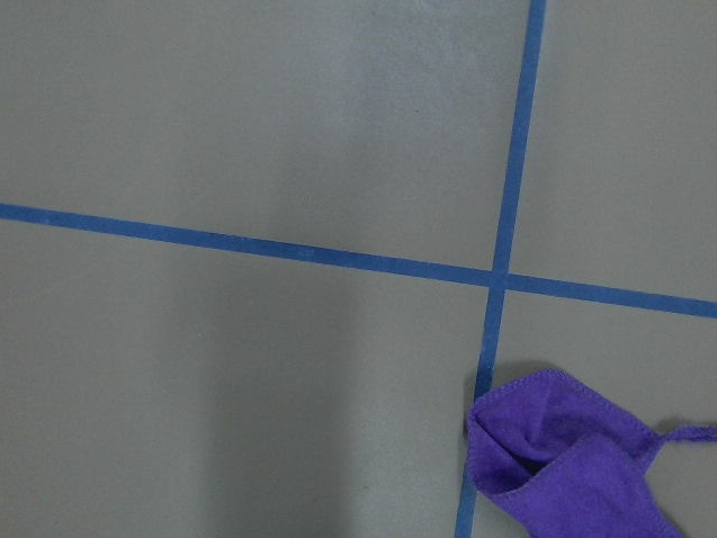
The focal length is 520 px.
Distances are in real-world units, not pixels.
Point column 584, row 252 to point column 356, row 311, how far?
14.3 cm.
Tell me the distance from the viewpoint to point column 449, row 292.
31.9 cm.
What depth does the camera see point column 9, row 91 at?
33.5 cm.
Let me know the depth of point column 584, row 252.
31.5 cm.
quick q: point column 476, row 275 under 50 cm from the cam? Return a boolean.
True
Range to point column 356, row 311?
32.2 cm.
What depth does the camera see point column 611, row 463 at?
29.2 cm.
